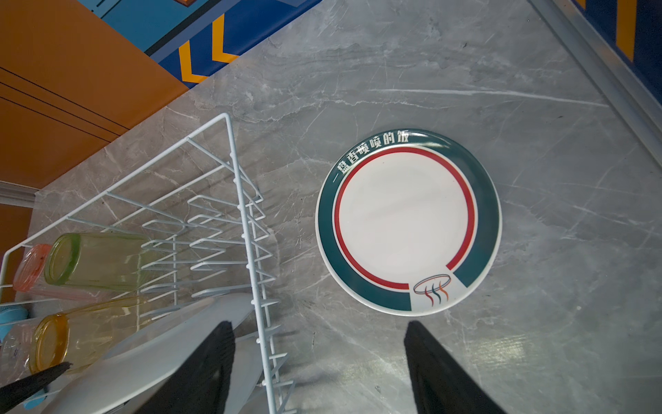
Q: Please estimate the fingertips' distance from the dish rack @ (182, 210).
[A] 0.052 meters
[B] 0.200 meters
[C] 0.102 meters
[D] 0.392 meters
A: D
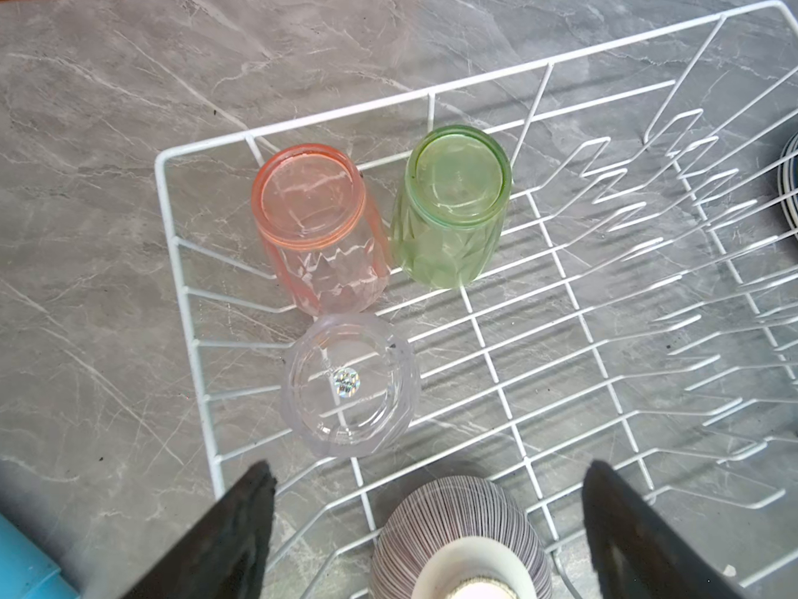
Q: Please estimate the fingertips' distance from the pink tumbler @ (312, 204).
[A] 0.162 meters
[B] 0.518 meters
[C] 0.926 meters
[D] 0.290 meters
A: A
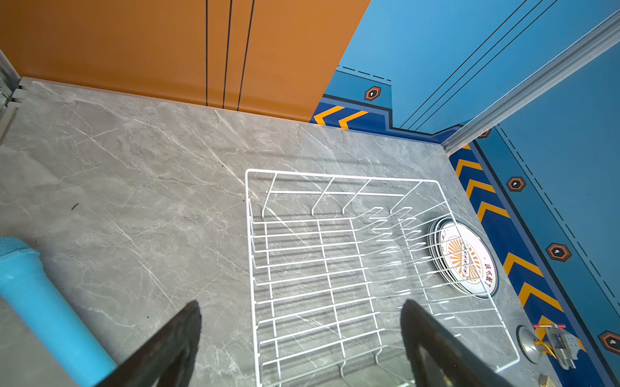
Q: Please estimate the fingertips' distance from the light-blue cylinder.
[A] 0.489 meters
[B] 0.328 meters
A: B
